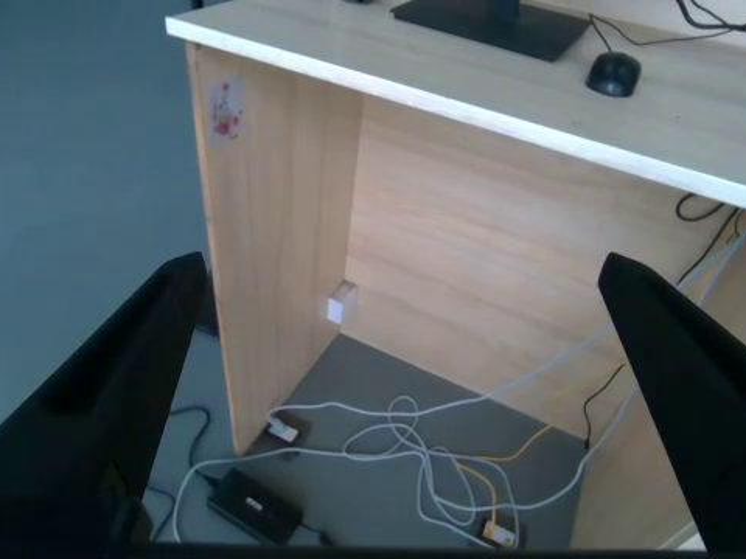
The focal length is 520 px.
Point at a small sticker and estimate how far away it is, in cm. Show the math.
Pixel: (226, 92)
Opposite edges: (226, 81), (226, 140)
Apparent size = 140 - 81 = 59 px
Real size ≈ 7.4 cm
Depth = focal length * real size / apparent size = 520 * 7.4 / 59 = 65.2 cm
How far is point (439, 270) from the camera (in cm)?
118.1
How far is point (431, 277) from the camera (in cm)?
120.1
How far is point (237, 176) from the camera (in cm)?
72.6
